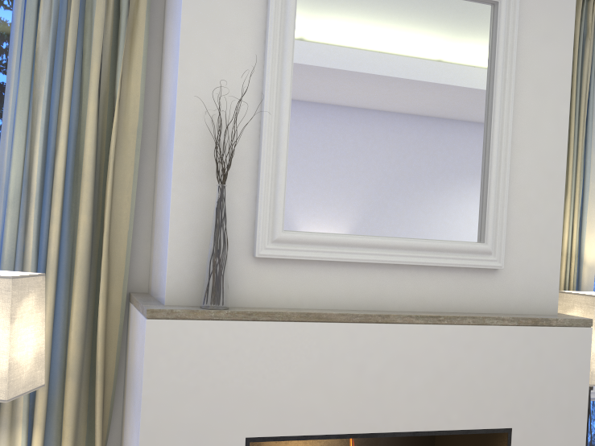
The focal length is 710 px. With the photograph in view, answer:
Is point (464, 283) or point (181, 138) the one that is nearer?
point (181, 138)

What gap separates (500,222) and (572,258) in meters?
0.68

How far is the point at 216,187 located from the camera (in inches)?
80.6

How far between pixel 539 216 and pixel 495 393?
615mm

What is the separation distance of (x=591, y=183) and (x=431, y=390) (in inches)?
48.1

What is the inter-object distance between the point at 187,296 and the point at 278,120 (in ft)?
1.88

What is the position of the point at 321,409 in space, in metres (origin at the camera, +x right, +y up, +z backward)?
(0.07, -0.54, -2.04)

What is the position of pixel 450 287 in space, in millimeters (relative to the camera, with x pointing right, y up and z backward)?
(492, -209, -2290)

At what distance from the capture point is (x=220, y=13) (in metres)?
2.05

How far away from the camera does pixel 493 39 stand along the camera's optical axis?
2.32 metres

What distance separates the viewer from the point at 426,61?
2.25m

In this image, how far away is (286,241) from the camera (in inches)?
81.9

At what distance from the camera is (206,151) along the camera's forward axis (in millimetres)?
2038

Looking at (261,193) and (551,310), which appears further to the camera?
(551,310)

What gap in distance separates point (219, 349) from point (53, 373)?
2.06 ft

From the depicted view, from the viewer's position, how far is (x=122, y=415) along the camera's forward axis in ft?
7.59

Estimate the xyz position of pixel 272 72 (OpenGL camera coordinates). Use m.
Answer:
(-0.07, 0.44, -2.07)

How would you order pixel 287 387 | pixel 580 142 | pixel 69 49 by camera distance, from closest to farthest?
pixel 287 387, pixel 69 49, pixel 580 142

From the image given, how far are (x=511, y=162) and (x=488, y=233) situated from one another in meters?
0.26

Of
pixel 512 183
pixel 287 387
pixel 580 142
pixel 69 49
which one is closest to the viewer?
pixel 287 387

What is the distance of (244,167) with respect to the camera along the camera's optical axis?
6.80 ft

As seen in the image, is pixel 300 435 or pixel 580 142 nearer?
pixel 300 435

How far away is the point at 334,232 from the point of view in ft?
7.06
